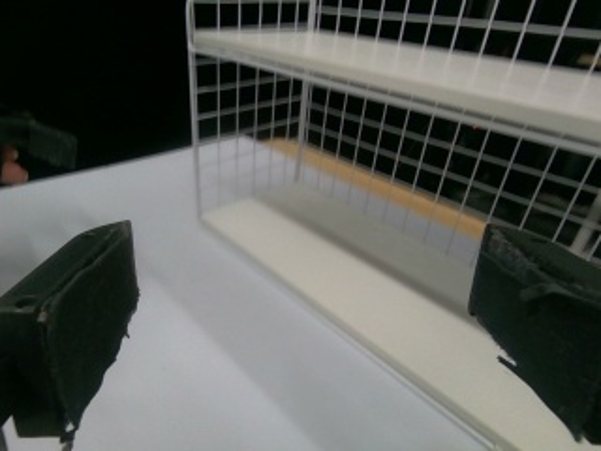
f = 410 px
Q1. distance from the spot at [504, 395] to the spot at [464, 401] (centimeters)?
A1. 2.9 cm

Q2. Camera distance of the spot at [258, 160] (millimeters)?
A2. 624 mm

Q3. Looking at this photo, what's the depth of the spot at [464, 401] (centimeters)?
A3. 27.4 cm

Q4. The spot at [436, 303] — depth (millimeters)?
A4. 355 mm

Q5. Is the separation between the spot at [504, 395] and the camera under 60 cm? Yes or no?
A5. yes

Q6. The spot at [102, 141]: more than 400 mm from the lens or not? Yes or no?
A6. yes

